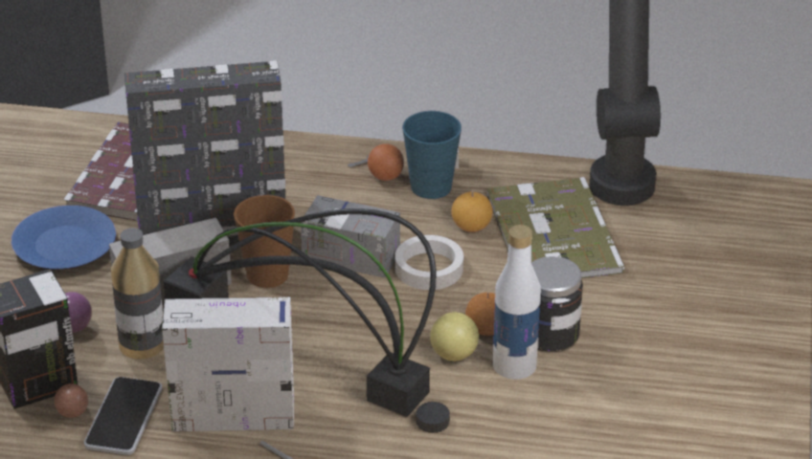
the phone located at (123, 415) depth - 9.2 feet
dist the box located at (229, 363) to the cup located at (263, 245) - 1.0 feet
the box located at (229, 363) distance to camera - 8.9 feet
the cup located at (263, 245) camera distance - 9.7 feet
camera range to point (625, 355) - 9.6 feet
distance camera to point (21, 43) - 15.7 feet
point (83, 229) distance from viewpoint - 10.3 feet
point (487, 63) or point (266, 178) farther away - point (487, 63)
